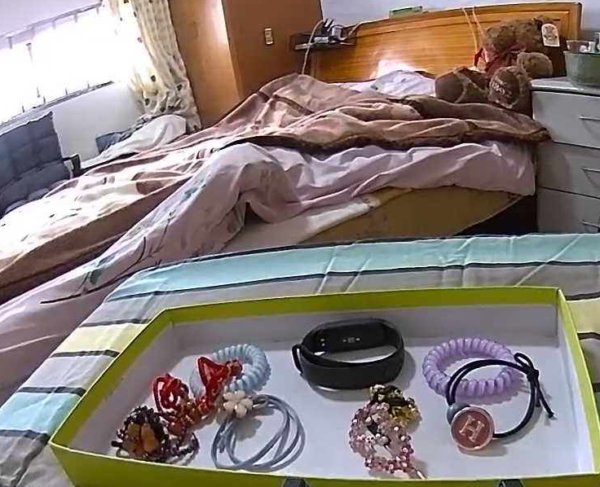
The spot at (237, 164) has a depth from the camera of 90.3 cm.
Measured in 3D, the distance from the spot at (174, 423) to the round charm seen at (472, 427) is 16.6 cm.
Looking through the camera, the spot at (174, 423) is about 27.1 cm away.
